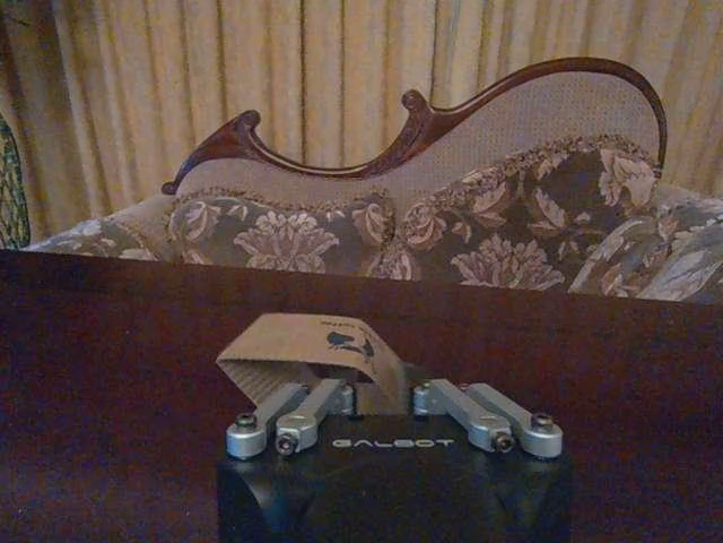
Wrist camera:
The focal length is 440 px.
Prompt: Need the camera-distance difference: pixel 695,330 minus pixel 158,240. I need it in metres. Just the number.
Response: -1.02

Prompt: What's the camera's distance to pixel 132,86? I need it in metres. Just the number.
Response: 2.03

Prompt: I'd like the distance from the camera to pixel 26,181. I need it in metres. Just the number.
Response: 2.24

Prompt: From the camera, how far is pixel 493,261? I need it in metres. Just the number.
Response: 1.23

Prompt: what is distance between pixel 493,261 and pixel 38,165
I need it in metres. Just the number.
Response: 2.29

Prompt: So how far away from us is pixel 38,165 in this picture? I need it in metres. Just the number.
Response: 2.23

